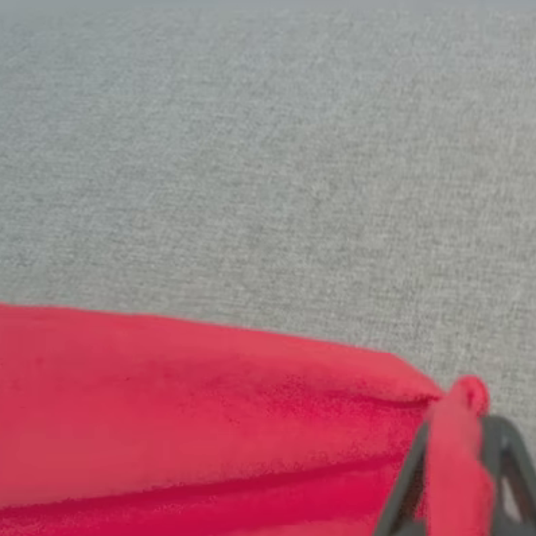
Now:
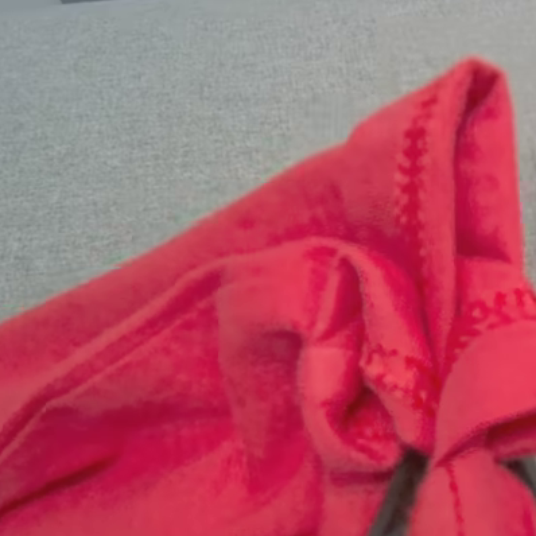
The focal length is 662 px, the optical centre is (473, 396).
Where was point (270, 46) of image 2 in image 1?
out of view
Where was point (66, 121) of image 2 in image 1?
out of view
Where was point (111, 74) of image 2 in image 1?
out of view
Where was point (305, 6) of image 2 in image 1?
out of view
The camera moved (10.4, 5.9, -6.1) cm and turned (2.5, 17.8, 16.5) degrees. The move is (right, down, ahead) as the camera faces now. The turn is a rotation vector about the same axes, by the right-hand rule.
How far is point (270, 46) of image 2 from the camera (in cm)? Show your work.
Match in image 1: out of view, so can't triangulate
Depth by eye ~ 30.1 cm
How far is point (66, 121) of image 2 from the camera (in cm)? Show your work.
Match in image 1: out of view, so can't triangulate
Depth by eye ~ 26.9 cm
